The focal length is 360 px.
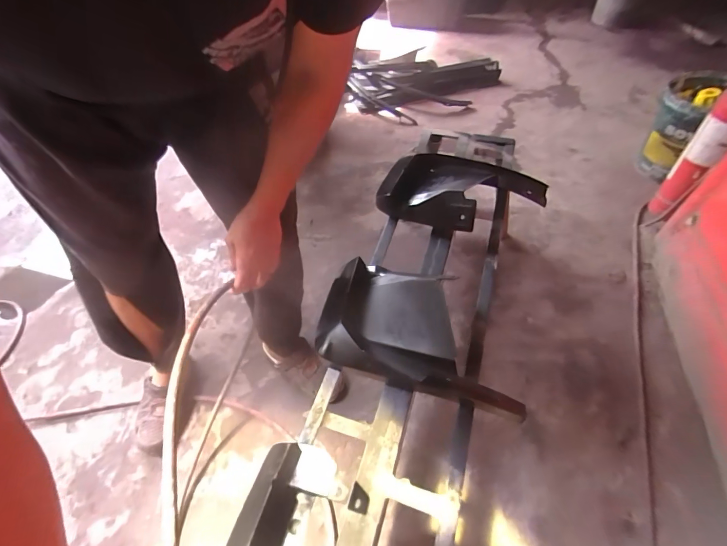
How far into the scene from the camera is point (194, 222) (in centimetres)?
138.1

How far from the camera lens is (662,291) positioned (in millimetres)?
1077

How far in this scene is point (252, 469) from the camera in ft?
2.850

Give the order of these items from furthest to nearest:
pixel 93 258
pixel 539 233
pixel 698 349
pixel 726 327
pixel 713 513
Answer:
pixel 539 233 → pixel 698 349 → pixel 726 327 → pixel 713 513 → pixel 93 258

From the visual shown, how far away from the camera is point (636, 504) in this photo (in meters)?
0.767

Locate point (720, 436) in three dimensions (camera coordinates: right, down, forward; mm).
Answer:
(864, 395, 870)

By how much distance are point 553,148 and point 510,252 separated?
677 mm

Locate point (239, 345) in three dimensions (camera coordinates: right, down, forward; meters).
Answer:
(-0.359, 0.211, 1.041)

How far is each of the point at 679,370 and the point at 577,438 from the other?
350mm

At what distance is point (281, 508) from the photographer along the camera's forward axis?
497 mm

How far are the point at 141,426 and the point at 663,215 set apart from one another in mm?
1630

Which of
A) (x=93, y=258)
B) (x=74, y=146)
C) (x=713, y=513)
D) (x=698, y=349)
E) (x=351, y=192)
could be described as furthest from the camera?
(x=351, y=192)

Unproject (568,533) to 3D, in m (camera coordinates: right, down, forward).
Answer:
(0.434, 0.551, 0.761)

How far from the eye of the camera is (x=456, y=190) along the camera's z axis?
793mm

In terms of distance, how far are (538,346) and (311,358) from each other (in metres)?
0.636

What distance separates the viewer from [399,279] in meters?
0.698

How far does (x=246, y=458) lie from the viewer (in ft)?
2.898

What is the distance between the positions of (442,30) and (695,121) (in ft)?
5.516

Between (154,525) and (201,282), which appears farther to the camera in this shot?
(201,282)

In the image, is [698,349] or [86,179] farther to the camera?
[698,349]

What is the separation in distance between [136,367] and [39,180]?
67.3 cm

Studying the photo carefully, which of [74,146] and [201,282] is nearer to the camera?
[74,146]

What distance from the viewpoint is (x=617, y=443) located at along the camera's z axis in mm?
849
